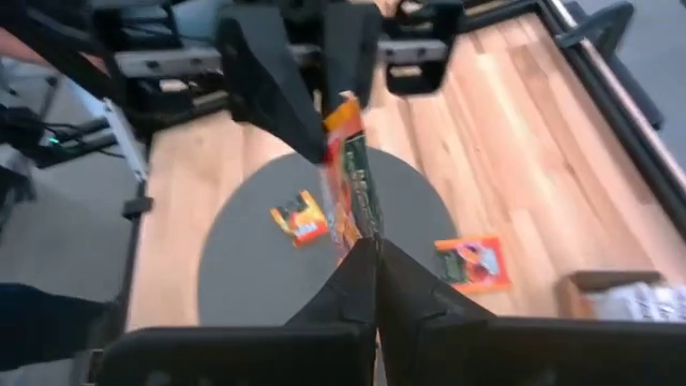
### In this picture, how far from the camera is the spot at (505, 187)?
45.2 cm.

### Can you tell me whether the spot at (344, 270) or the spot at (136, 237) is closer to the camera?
Looks like the spot at (344, 270).

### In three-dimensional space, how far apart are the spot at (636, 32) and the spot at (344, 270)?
Close to 186.5 cm.

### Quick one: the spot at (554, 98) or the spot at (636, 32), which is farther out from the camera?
The spot at (636, 32).

